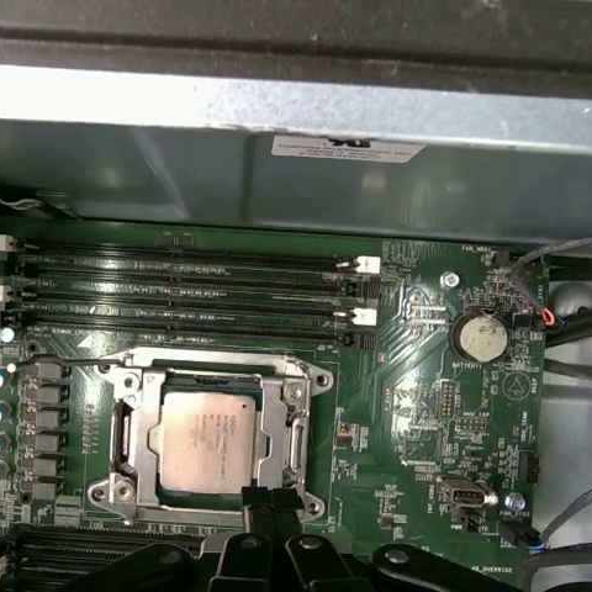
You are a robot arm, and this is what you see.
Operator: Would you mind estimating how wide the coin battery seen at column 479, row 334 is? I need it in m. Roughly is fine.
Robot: It measures about 0.02 m.
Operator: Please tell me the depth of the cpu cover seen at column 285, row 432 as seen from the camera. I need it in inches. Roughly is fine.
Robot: Estimated at 8 in.
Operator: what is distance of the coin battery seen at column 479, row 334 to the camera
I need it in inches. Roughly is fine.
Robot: It's 8 in away.
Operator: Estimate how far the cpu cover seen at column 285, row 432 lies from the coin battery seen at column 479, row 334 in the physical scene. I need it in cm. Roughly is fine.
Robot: Close to 9 cm.
